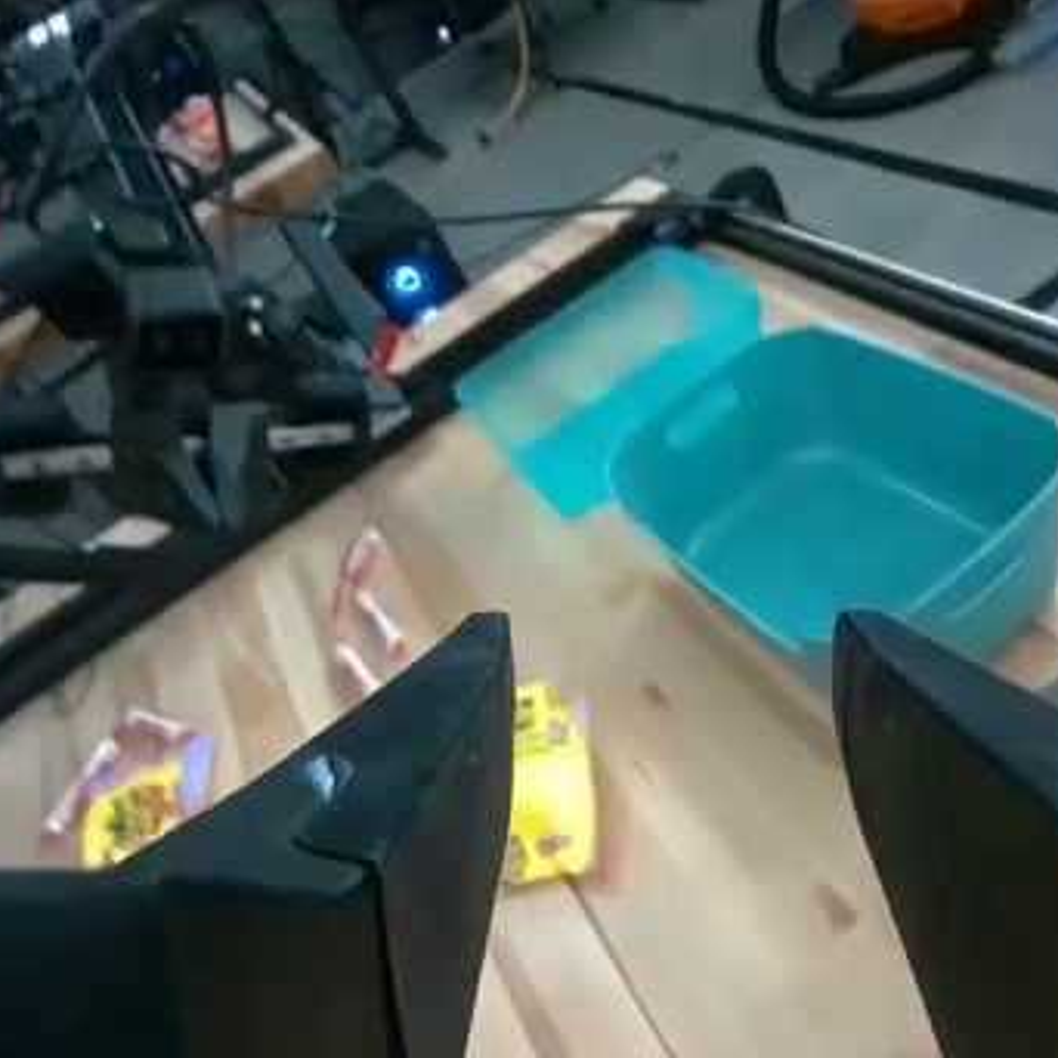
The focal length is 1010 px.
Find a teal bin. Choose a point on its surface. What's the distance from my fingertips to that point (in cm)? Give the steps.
Where the fingertips would meet: pixel (701, 668), depth ≈ 10.9 cm
Teal bin: pixel (839, 484), depth ≈ 54.8 cm
Forward = object depth - fingertip depth = 54.8 - 10.9 = 43.9 cm
Right of the fingertips ≈ 11.8 cm
Down from the fingertips ≈ -2.5 cm
Distance = √(forward² + right² + down²) = √(43.9² + 11.8² + (-2.5)²) = 45.5 cm
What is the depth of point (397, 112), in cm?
382.5
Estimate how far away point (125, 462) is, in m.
0.483
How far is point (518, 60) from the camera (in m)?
4.094
